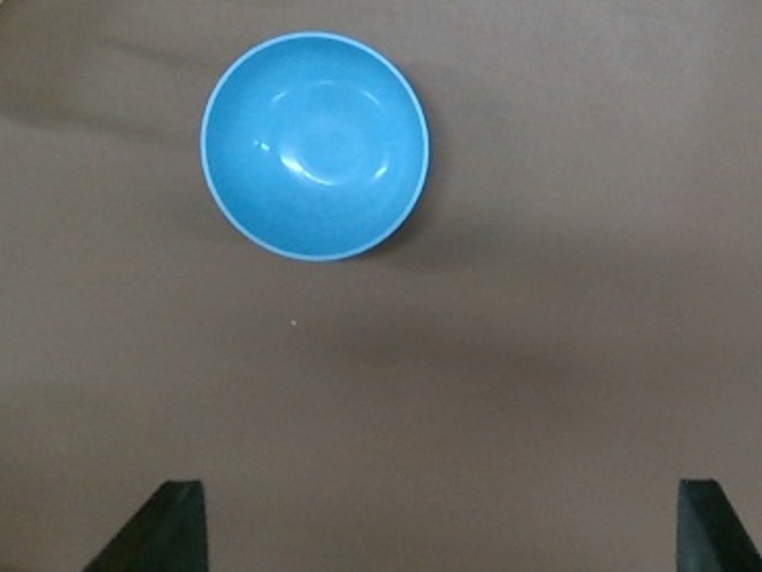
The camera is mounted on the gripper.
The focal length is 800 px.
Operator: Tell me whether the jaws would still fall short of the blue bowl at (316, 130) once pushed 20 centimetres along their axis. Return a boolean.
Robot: True
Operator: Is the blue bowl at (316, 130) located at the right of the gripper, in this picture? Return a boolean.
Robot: False
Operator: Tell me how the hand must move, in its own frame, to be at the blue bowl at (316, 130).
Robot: Left by 10.4 centimetres; up by 7.4 centimetres; forward by 35.0 centimetres
